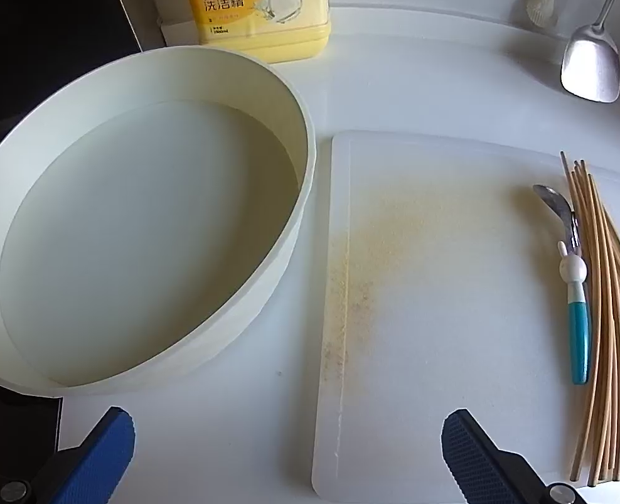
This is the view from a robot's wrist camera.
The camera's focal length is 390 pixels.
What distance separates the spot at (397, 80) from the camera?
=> Maybe 36.3 cm.
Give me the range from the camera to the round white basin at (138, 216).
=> 26.2 cm, roughly.
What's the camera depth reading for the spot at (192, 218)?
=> The depth is 25.8 cm.
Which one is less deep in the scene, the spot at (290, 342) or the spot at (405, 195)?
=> The nearer one is the spot at (290, 342).
